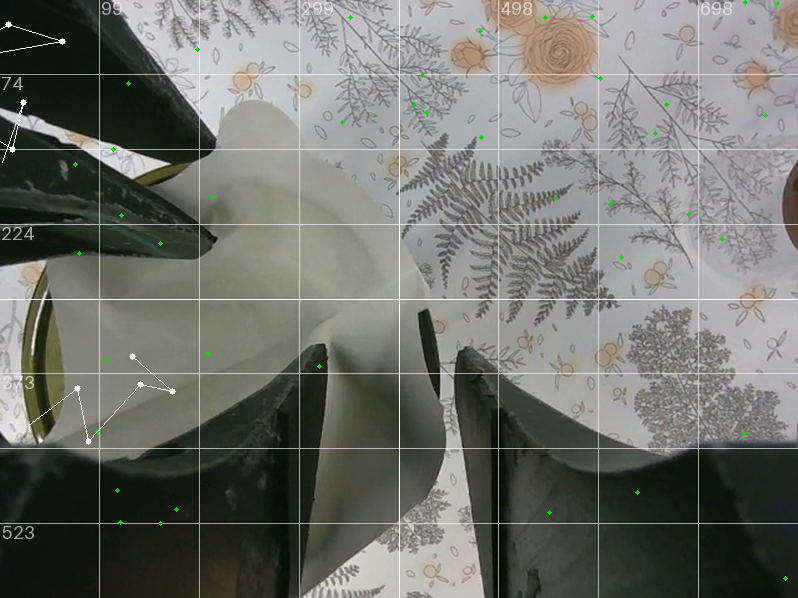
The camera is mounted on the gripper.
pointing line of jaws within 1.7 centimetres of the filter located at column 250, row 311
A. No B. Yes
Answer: A
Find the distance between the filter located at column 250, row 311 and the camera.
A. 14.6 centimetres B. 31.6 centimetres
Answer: A
